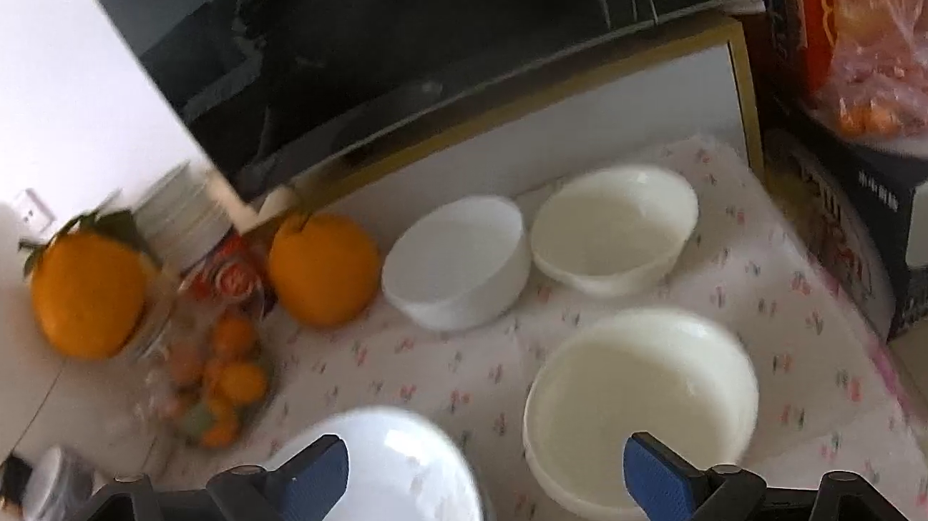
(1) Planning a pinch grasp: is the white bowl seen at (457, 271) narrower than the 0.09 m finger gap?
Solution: No.
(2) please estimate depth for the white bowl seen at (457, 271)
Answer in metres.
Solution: 0.421 m.
